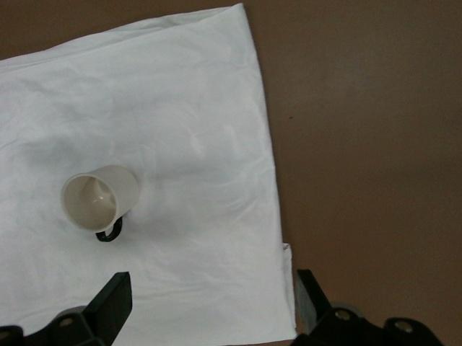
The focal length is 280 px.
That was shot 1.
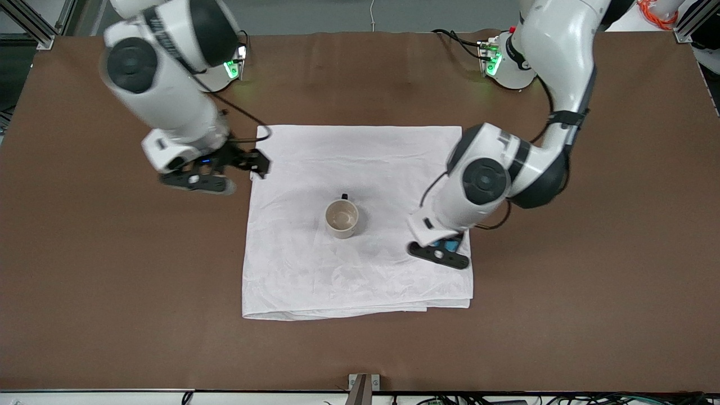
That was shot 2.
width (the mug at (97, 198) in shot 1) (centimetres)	10.2
